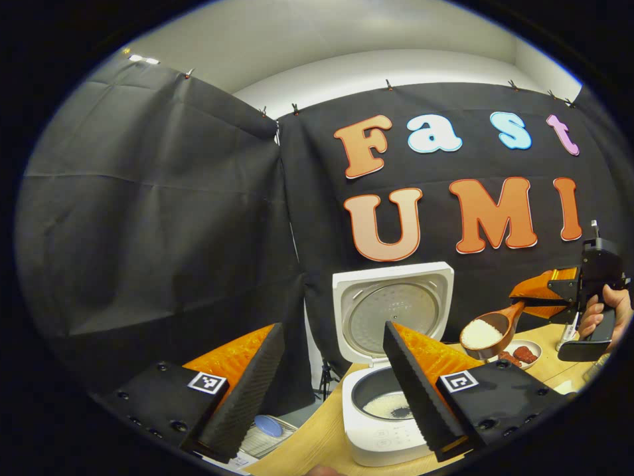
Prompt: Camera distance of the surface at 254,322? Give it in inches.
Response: The depth of the surface at 254,322 is 27.7 inches.

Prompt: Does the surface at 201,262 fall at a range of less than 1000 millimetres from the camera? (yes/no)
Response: Yes.

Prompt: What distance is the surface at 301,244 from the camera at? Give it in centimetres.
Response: The surface at 301,244 sits 102.4 centimetres from the camera.

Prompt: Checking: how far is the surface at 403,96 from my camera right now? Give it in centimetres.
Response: The z-distance from the camera to the surface at 403,96 is 75.4 centimetres.

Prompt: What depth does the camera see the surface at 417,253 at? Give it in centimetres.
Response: In this image, the depth of the surface at 417,253 is roughly 74.6 centimetres.

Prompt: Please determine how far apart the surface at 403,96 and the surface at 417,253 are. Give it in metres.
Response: The vector from the surface at 403,96 to the surface at 417,253 has a length of 0.865 metres.

